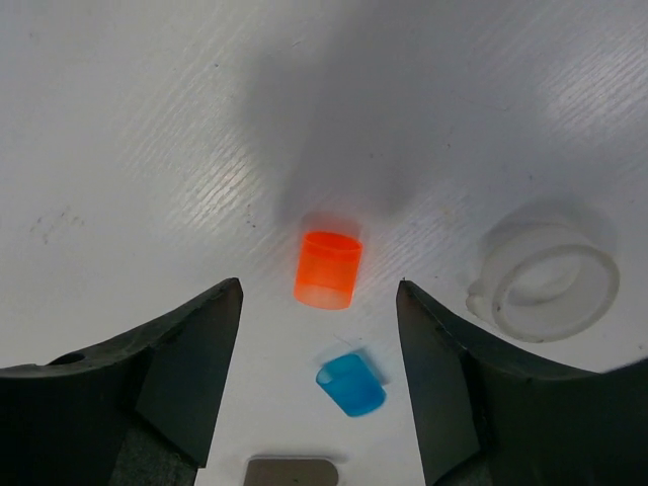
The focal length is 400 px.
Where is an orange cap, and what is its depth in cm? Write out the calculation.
Position in the image: (329, 258)
Endpoints: (320, 307), (334, 233)
Size in the image = √((334 − 320)² + (307 − 233)²) = 75 px
Real size ≈ 3.3 cm
Distance = focal length × real size ÷ size in the image = 400 × 3.3 ÷ 75 = 17.6 cm
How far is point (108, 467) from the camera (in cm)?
7.0
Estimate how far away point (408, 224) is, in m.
0.173
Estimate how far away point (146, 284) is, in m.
0.195
